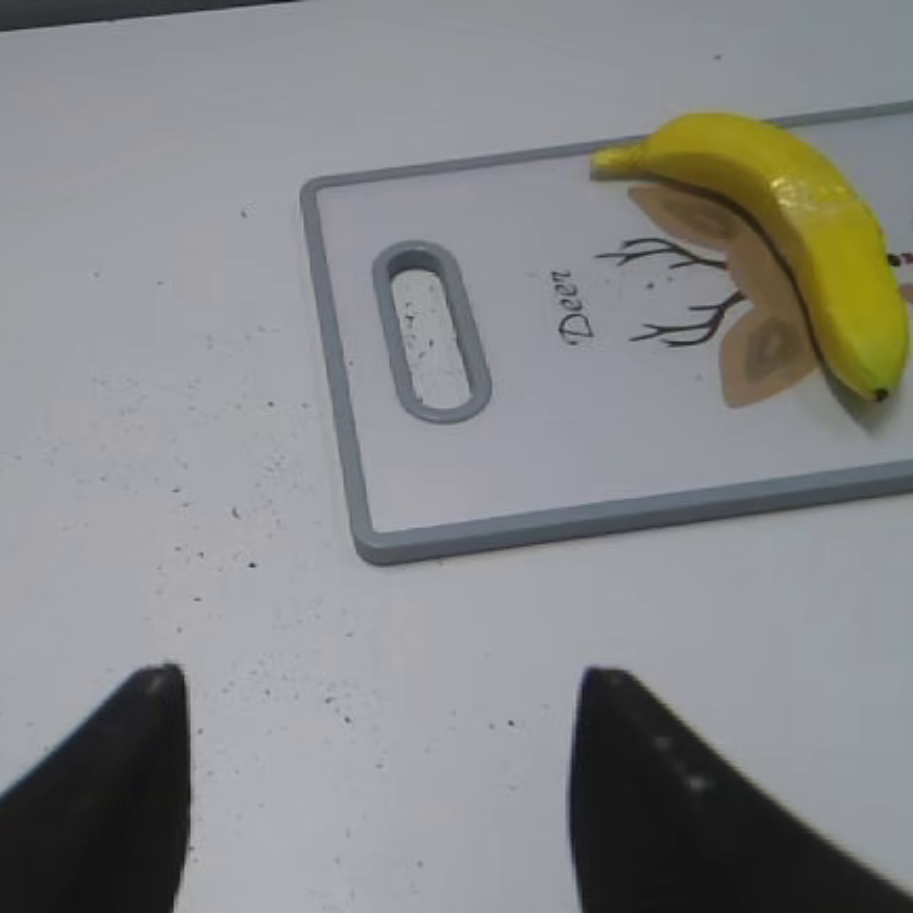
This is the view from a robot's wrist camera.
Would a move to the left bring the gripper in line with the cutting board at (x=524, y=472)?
no
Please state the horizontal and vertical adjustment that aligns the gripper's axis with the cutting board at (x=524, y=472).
Move 6cm right and 7cm down.
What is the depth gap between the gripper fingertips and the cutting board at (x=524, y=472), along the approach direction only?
28cm along the approach axis.
